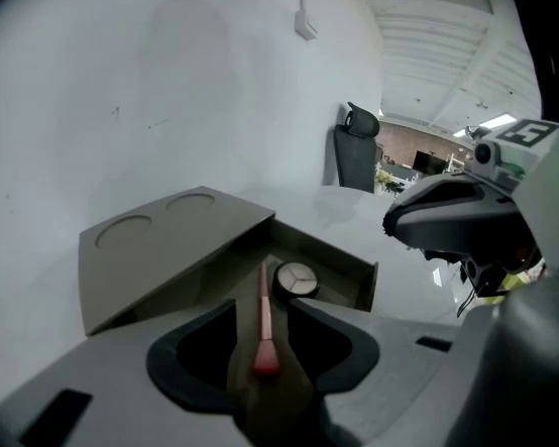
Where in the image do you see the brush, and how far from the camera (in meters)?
(265, 324), 0.116 meters

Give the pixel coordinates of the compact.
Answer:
(295, 278)

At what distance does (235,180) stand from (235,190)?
1.09 inches

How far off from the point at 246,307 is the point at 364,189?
1012 mm

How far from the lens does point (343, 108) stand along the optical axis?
716 millimetres

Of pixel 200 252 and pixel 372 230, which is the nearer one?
pixel 200 252

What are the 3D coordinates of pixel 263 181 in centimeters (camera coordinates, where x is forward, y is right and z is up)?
(47.1, -4.8, 13.5)

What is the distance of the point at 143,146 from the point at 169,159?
5.3 cm

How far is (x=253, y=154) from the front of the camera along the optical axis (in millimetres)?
398

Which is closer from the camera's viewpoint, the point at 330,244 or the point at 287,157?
the point at 330,244

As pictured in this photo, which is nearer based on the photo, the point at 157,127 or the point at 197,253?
the point at 197,253

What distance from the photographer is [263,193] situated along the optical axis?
428mm

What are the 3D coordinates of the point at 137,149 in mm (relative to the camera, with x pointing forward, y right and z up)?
(182, -237, 130)

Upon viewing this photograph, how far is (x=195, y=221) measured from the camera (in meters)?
0.170

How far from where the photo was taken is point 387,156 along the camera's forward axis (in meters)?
4.622

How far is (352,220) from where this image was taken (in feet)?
1.096

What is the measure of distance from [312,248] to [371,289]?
0.084m

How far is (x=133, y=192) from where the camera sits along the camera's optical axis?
7.90 inches

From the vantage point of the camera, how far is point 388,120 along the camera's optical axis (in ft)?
13.587
